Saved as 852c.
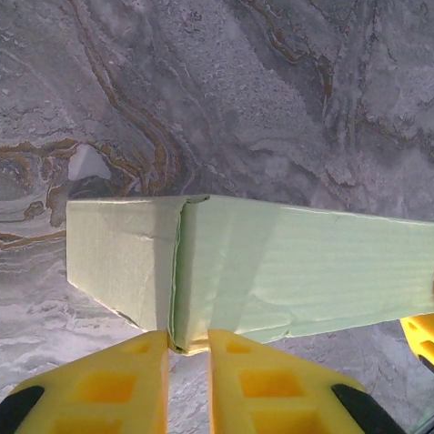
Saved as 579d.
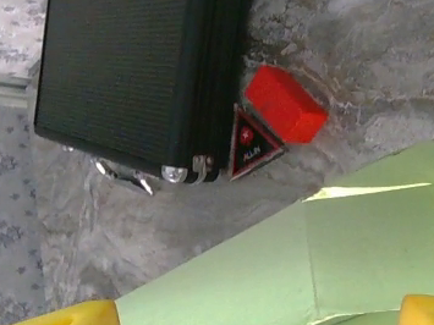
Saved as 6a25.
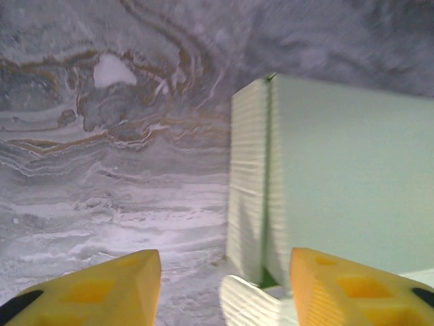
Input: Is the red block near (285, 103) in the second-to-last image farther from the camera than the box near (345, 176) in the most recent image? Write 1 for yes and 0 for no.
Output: 1
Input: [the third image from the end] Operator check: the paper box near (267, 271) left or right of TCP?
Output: right
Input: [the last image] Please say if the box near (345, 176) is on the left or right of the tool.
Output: right
